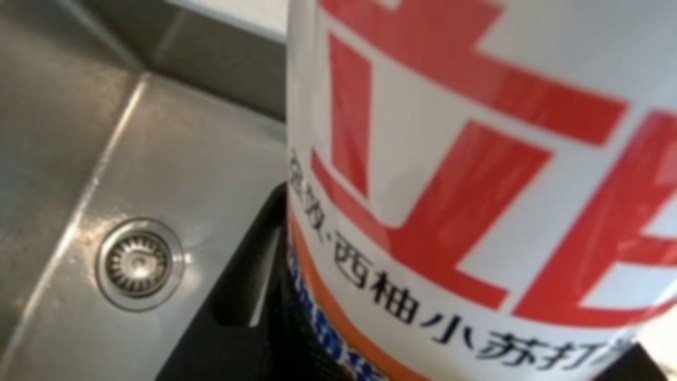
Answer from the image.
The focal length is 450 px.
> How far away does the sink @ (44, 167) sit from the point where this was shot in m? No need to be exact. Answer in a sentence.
The z-distance from the camera to the sink @ (44, 167) is 0.52 metres.
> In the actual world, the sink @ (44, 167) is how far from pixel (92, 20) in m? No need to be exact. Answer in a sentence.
The estimated distance from pixel (92, 20) to the sink @ (44, 167) is 0.17 metres.
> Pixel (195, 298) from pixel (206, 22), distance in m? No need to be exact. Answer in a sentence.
From pixel (195, 298) to pixel (206, 22) it is 0.32 metres.
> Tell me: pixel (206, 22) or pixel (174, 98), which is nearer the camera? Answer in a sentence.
Between pixel (206, 22) and pixel (174, 98), the one that comes first in depth is pixel (206, 22).
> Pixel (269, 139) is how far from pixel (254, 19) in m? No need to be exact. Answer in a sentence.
A straight line from pixel (254, 19) to pixel (269, 139) would be 0.22 metres long.
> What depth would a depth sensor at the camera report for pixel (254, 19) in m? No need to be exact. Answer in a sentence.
From the viewpoint of this photo, pixel (254, 19) is 0.38 metres away.
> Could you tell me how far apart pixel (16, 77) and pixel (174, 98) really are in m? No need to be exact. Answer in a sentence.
Measured in 3D, the distance from pixel (16, 77) to pixel (174, 98) is 0.18 metres.
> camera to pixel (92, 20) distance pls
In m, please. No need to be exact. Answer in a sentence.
Seen from the camera, pixel (92, 20) lies at a depth of 0.50 metres.
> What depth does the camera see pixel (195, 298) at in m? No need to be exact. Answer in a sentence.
From the viewpoint of this photo, pixel (195, 298) is 0.55 metres away.
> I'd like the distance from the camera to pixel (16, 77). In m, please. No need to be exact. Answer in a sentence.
The estimated depth of pixel (16, 77) from the camera is 0.45 metres.
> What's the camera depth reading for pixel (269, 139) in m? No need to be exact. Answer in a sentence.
Pixel (269, 139) sits 0.58 metres from the camera.
